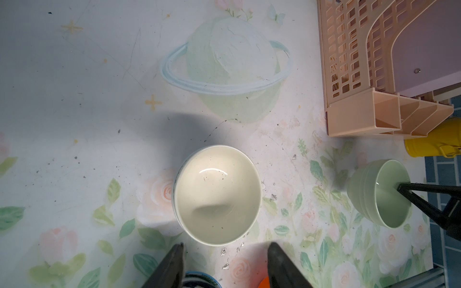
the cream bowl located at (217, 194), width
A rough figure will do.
Around 12 cm.

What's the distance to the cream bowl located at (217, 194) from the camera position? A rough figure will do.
Around 26 cm.

